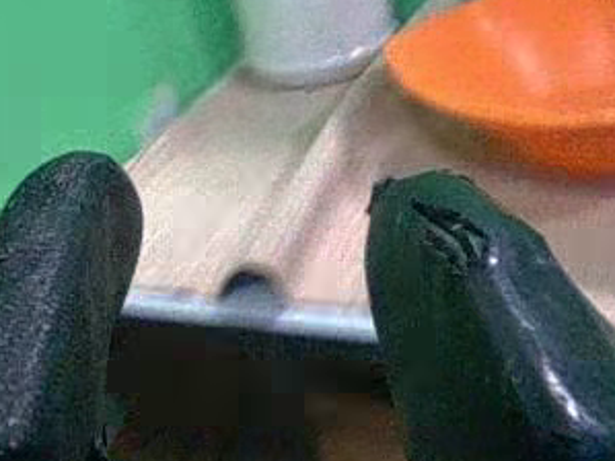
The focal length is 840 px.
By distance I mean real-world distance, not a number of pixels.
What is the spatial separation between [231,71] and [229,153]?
0.120 metres

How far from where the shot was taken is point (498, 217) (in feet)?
0.269

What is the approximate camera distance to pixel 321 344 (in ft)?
1.224

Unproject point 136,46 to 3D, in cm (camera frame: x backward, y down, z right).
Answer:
(-51.5, -11.6, -10.8)

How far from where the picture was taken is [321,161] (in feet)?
1.528

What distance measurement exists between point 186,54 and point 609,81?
0.262 m

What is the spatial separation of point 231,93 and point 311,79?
0.185ft

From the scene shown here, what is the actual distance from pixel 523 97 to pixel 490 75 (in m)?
0.022

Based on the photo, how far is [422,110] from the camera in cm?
50.7

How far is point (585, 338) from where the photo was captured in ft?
0.227

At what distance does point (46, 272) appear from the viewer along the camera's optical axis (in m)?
0.069

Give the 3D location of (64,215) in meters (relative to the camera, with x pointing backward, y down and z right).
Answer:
(-0.078, -0.001, -0.023)

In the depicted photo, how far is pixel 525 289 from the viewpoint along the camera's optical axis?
73 mm

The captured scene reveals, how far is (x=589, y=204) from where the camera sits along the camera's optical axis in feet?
1.366

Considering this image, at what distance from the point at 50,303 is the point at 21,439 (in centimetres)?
1.2

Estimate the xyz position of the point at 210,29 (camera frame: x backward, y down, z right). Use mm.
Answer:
(-580, -141, -69)

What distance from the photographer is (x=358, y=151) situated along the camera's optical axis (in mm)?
484

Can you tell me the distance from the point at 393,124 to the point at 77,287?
44.1cm
